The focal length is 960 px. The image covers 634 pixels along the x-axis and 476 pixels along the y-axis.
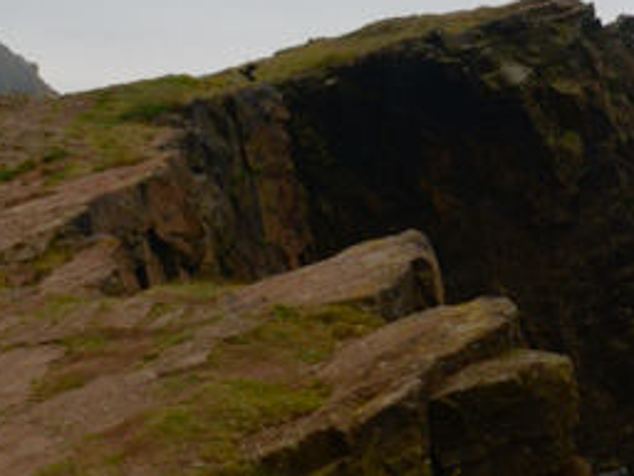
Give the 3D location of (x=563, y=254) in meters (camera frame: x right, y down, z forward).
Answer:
(11.35, 0.81, 44.52)

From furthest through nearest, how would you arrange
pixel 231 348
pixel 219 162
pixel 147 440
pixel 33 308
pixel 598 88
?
pixel 598 88
pixel 219 162
pixel 33 308
pixel 231 348
pixel 147 440

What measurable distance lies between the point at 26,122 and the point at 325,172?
56.8 ft

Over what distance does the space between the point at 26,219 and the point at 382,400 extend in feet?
41.5

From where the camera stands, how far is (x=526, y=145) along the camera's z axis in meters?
43.0

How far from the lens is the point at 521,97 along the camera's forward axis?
4155 centimetres

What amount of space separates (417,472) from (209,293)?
21.9ft

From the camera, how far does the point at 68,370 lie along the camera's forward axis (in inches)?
527

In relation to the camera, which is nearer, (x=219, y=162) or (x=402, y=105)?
(x=219, y=162)

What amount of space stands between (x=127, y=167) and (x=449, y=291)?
2311cm

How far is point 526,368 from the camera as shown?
1126cm

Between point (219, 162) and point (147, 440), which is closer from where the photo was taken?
point (147, 440)

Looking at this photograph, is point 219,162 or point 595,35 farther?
point 595,35

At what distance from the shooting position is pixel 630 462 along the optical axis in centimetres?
4443

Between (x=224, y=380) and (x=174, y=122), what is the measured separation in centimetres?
2092

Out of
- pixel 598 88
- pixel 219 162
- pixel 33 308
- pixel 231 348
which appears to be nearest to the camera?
pixel 231 348

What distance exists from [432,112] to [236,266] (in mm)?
17900

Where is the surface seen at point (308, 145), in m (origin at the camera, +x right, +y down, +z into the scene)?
(-0.41, -4.12, 44.01)

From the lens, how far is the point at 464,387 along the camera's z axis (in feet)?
36.3

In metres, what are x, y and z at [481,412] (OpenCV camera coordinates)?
(1.91, 2.03, 10.99)

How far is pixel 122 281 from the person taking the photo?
60.1 ft

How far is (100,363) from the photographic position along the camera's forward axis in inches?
531

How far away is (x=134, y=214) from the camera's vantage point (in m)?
22.9
